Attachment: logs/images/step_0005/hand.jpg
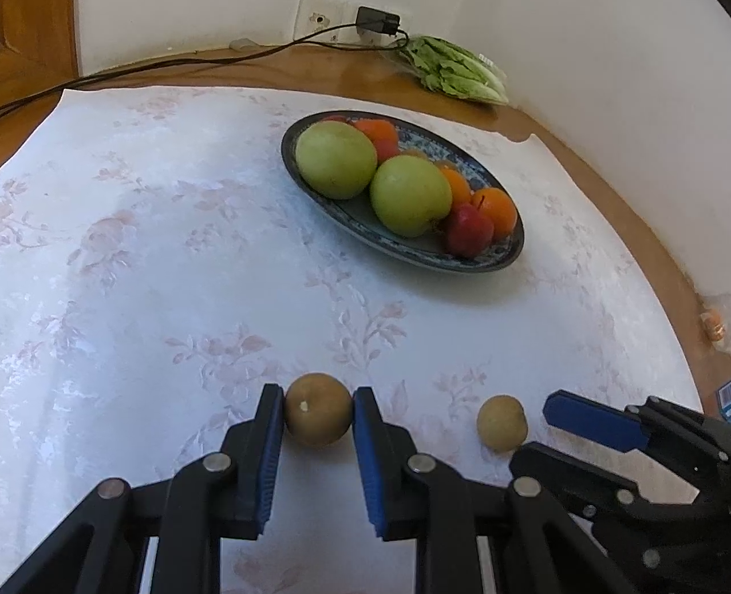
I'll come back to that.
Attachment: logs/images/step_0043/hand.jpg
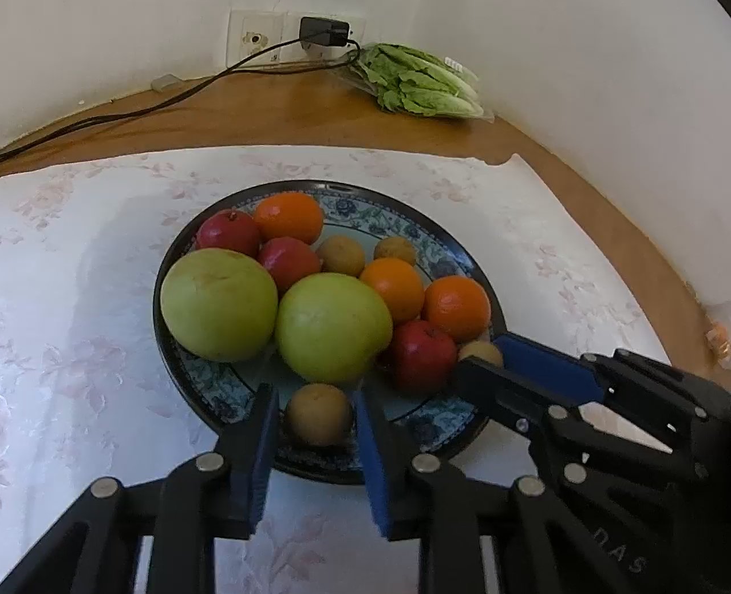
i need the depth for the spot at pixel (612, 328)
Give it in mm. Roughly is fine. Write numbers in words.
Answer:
Two hundred forty-six millimetres.
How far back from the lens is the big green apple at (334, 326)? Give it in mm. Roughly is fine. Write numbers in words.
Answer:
One hundred twenty-one millimetres.
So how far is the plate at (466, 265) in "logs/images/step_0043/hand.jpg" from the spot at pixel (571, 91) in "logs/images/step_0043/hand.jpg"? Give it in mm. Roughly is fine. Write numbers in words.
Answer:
Five hundred thirty-two millimetres.
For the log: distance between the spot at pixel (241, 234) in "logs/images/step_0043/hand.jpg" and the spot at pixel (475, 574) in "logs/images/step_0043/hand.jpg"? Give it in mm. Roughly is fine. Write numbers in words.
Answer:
One hundred forty-six millimetres.
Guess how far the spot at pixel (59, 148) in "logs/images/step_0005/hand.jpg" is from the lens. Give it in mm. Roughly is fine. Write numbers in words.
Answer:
One hundred seventy-two millimetres.
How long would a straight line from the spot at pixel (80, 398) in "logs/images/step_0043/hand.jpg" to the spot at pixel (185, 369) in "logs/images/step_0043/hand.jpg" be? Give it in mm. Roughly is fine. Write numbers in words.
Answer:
Fifty-four millimetres.
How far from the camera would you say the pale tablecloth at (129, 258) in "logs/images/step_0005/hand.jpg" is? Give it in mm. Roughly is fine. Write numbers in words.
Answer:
One hundred forty-one millimetres.
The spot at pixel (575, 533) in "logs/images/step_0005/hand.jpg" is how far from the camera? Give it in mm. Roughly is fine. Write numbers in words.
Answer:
Fifty-three millimetres.
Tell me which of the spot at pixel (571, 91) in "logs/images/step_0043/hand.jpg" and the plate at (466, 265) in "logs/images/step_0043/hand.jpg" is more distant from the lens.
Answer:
The spot at pixel (571, 91) in "logs/images/step_0043/hand.jpg".
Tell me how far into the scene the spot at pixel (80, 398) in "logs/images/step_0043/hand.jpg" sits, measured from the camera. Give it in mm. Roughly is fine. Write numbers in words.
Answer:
One hundred nine millimetres.
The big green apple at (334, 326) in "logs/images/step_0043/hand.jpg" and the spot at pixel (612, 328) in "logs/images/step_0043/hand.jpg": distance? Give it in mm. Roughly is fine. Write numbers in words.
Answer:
Two hundred fifty-seven millimetres.
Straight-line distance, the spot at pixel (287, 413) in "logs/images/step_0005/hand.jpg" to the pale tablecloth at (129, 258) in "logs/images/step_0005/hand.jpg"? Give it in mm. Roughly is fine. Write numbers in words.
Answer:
One hundred nine millimetres.
